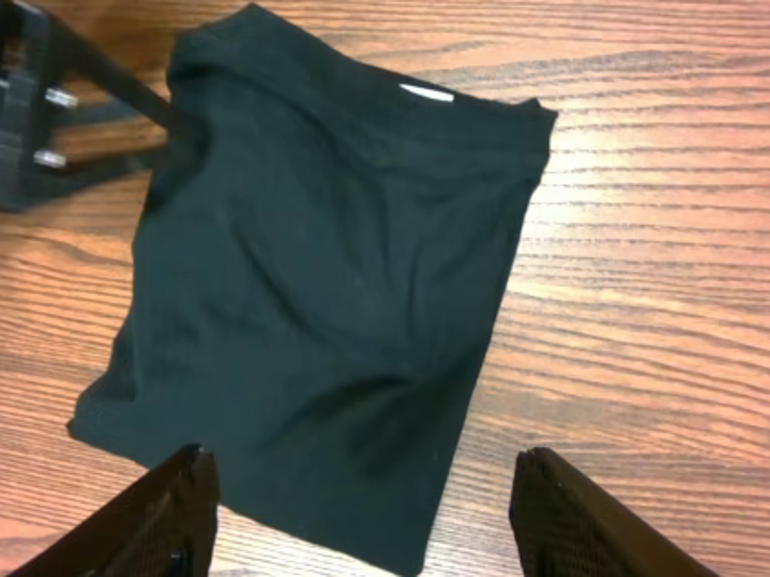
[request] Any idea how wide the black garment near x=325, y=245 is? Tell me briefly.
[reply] 19.4 centimeters or so.
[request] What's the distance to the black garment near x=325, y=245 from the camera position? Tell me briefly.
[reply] I'd say 30.4 centimeters.
